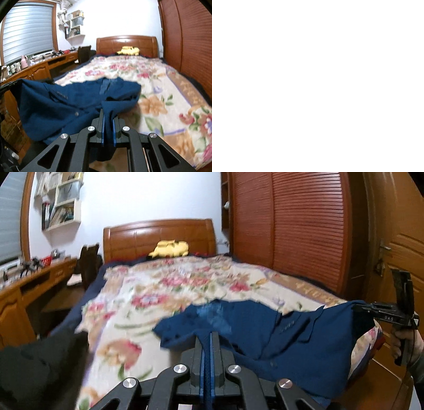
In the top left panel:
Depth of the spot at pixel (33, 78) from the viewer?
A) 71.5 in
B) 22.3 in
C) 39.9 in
C
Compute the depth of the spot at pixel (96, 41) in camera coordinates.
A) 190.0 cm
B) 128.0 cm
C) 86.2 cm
A
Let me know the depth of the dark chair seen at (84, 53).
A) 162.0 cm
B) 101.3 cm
A
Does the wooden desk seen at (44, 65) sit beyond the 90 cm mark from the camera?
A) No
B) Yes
B
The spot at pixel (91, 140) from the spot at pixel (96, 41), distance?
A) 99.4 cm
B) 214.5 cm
B
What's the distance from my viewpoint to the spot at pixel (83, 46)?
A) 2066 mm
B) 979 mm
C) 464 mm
A
